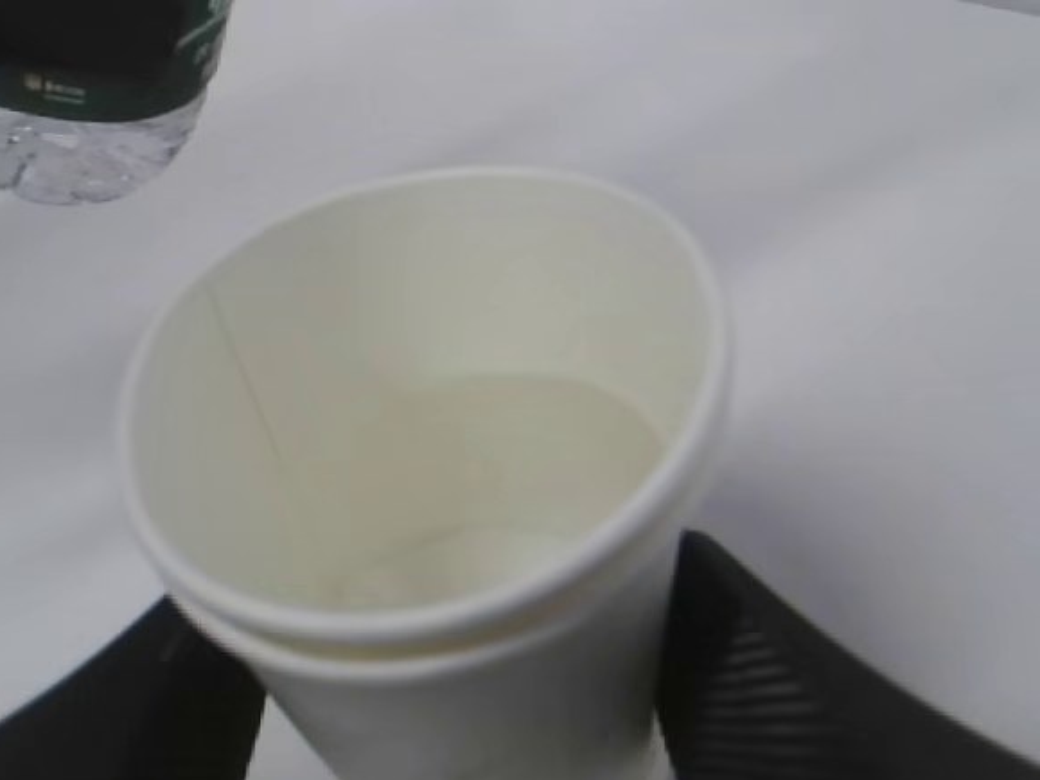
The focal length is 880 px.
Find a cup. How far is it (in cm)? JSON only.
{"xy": [419, 432], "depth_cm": 15.0}
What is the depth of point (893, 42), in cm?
34.1
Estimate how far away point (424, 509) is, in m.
0.159
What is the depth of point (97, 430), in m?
0.272
